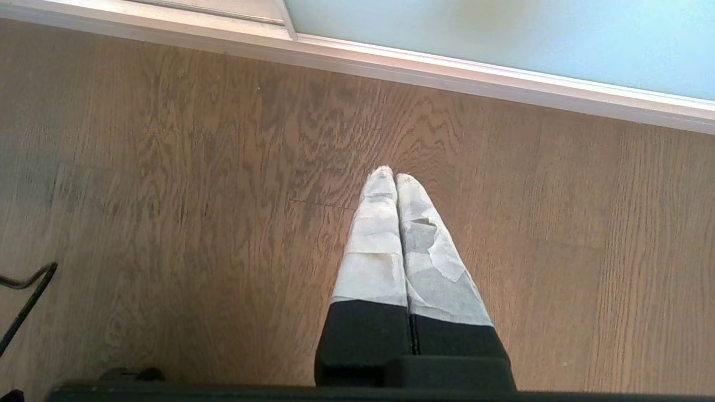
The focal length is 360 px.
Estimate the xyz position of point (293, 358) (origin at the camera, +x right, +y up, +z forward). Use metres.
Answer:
(-0.116, -0.264, 0.606)

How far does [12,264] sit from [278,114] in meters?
0.517

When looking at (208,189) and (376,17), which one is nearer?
(376,17)

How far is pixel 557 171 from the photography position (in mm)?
625

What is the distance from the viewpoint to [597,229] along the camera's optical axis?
0.627 meters

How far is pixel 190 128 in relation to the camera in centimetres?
61.2

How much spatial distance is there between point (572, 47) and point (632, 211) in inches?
13.64

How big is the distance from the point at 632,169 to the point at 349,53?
20.75 inches

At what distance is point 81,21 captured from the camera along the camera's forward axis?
1.916 feet

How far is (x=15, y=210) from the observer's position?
603 mm

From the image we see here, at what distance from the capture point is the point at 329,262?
61.2 cm

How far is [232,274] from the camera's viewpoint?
607mm

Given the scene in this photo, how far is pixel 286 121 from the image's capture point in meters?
0.615

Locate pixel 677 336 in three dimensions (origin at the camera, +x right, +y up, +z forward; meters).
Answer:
(0.552, -0.236, 0.629)

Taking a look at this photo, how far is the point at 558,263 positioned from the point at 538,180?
0.492 ft

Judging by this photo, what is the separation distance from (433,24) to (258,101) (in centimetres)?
31.7

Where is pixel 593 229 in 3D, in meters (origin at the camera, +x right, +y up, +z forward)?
(0.404, -0.047, 0.627)

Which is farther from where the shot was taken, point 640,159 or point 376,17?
point 640,159

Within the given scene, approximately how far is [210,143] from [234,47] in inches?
6.49

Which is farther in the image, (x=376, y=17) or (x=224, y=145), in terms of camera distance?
(x=224, y=145)

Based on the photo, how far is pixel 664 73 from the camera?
483mm
